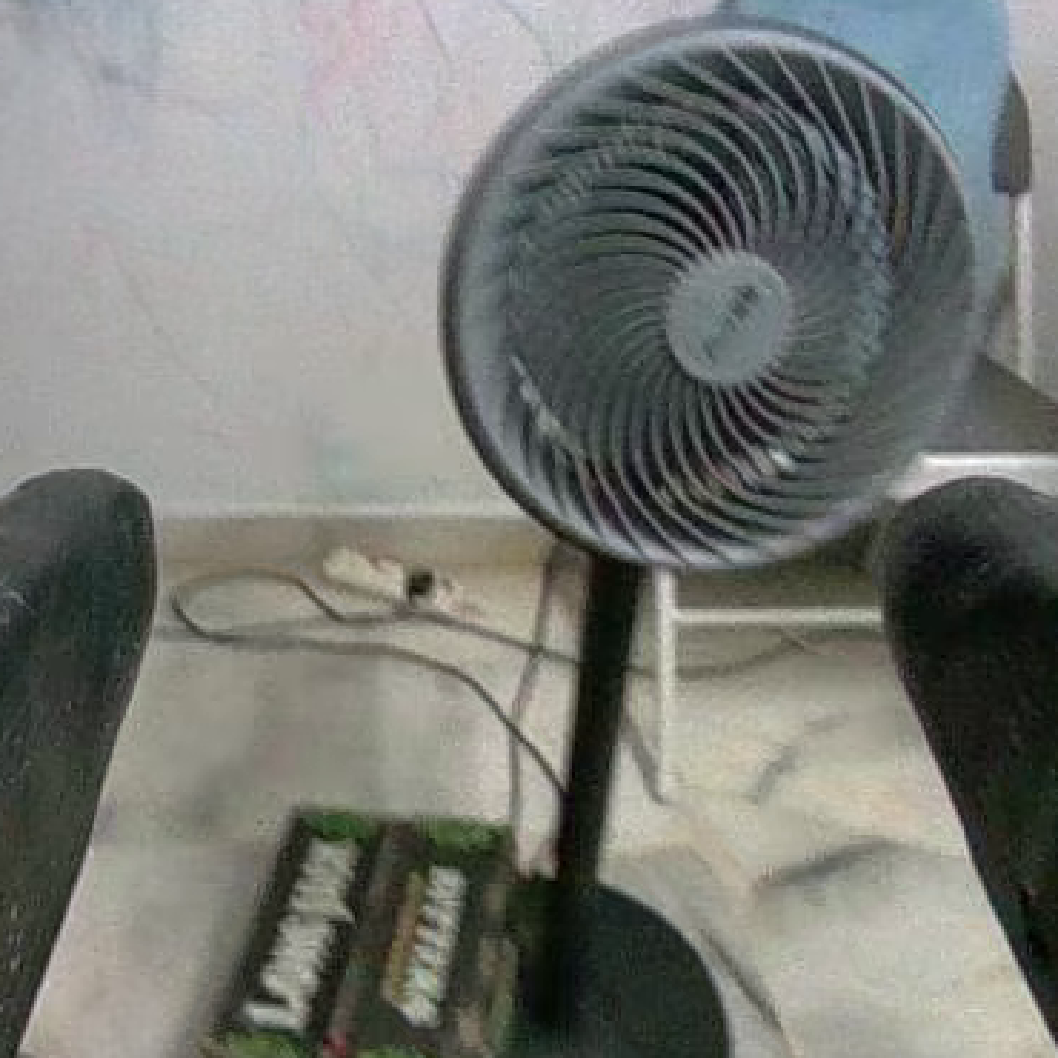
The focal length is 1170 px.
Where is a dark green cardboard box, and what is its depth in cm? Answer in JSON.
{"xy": [358, 1045], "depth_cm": 77.4}
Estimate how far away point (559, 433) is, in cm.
55.1
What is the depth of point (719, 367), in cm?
54.0
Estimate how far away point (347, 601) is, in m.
1.358
